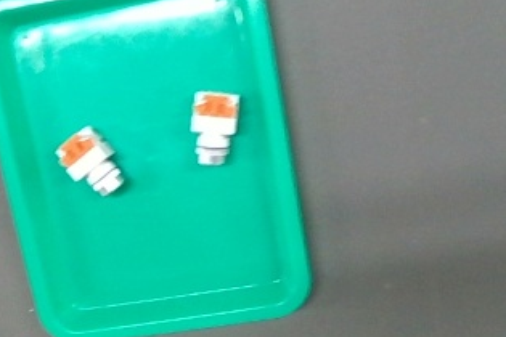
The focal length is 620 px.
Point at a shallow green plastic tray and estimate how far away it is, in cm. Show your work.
Location: (196, 246)
Opposite edges: (4, 176), (286, 129)
Size in pixels = √((286 - 4)² + (176 - 129)²) = 286 px
Actual size ≈ 26.4 cm
Distance from the camera = focal length · actual size / size in pixels = 620 · 26.4 / 286 = 57.2 cm
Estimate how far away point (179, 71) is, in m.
0.58
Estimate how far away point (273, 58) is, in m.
0.54
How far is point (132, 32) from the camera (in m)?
0.57
